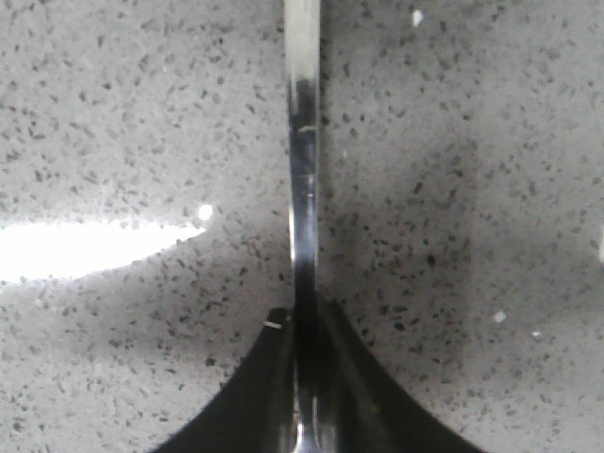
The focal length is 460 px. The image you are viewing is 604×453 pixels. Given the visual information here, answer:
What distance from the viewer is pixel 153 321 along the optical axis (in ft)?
0.415

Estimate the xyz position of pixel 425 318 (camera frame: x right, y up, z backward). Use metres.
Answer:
(0.036, -0.030, -0.134)

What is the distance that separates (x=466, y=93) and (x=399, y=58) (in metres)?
0.020

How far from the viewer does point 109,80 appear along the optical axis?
0.114m

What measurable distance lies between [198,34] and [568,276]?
122mm

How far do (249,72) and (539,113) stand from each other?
0.255 ft

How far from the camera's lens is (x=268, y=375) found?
0.268 feet

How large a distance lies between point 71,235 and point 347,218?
0.236ft

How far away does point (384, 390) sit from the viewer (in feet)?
0.251

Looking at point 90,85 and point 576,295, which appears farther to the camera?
point 576,295

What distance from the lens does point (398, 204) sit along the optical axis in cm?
12.7

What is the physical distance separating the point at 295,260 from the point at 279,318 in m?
0.022

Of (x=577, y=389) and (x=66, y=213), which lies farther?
(x=577, y=389)

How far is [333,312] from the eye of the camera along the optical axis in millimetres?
108

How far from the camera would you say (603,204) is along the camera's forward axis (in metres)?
0.132

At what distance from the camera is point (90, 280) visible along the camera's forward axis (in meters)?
0.123

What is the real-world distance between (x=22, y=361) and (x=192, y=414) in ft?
0.157

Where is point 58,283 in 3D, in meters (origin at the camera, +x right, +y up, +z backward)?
(-0.063, -0.018, -0.122)

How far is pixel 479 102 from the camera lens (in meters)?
0.124

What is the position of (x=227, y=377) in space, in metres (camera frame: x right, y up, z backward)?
(-0.020, -0.046, -0.132)
